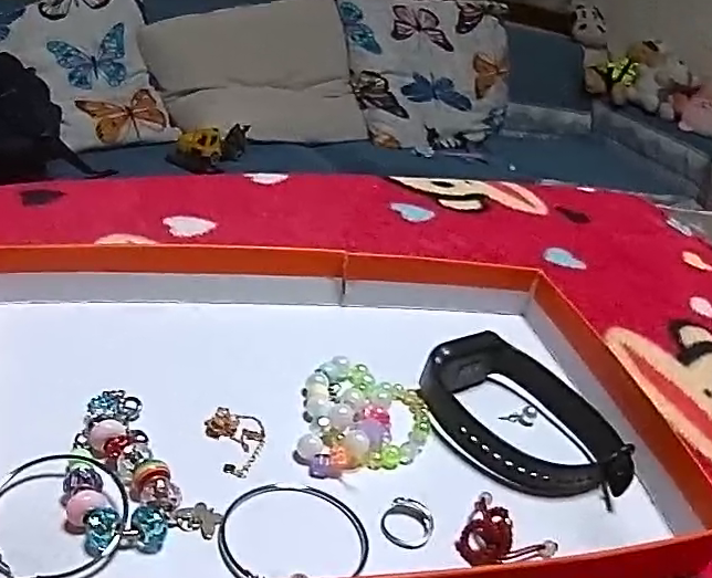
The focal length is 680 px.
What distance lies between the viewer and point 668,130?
2.08 metres

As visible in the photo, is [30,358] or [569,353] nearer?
[30,358]

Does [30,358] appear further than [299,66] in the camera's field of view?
No

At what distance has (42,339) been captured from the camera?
27.8cm

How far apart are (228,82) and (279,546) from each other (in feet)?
5.53

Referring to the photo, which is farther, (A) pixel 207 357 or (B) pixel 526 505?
(A) pixel 207 357

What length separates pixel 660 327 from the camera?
416 millimetres

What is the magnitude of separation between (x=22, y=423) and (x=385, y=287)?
194mm

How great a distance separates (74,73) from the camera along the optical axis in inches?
60.36

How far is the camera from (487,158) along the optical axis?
1.91 meters

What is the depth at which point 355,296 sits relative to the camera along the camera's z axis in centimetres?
35.2

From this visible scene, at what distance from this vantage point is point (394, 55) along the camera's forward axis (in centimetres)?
191.2

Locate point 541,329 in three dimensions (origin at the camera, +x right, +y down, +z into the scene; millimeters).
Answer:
(104, 20, 370)

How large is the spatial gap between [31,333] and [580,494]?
0.823 feet

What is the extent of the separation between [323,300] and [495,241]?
0.18m

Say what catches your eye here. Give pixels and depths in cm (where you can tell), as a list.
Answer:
- black wristband (523, 413): 30.6 cm
- small gold chain (236, 437)
- charm bracelet (123, 481)
- pastel bead bracelet (357, 413)
- silver ring (406, 522)
- red knot charm (487, 535): 22.5 cm

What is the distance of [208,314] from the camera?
1.051ft

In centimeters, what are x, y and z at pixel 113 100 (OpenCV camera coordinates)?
(-57.3, -48.6, 156.6)
